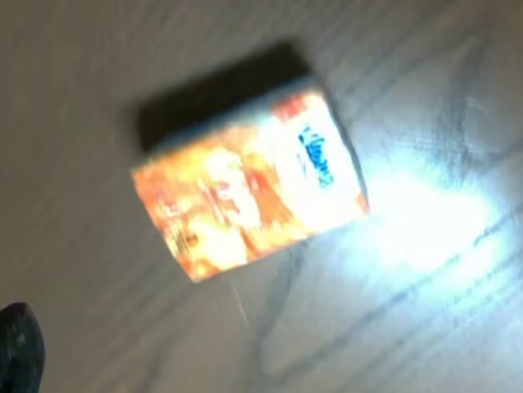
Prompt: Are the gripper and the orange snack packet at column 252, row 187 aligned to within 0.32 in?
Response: no

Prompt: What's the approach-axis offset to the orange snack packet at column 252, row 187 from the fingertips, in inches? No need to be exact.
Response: 3

